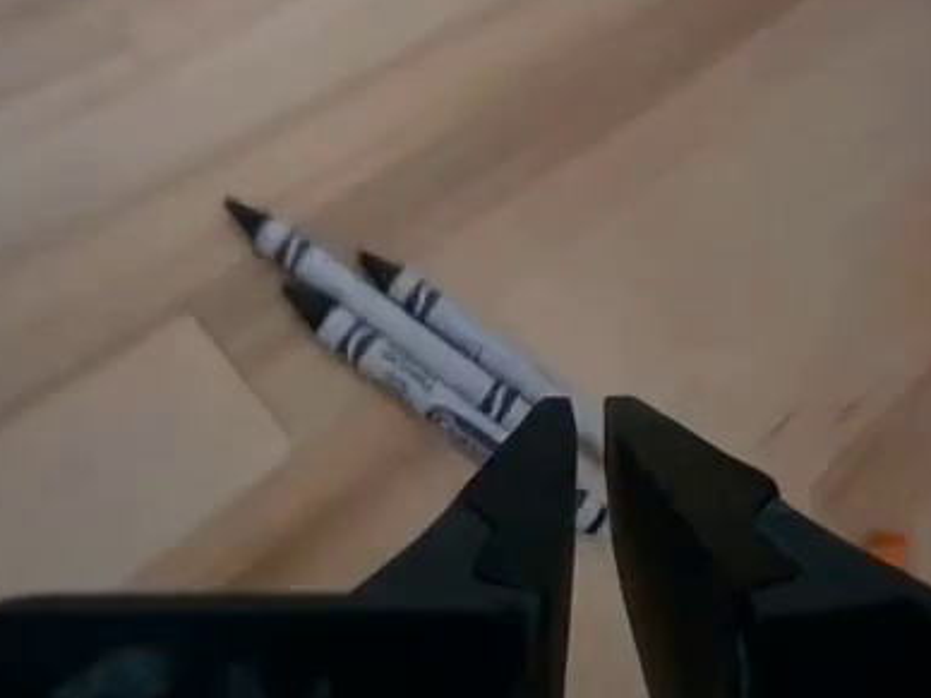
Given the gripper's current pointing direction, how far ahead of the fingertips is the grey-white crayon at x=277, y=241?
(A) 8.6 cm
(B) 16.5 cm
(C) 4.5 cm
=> (A)
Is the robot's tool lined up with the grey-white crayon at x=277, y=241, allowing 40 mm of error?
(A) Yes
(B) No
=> (B)
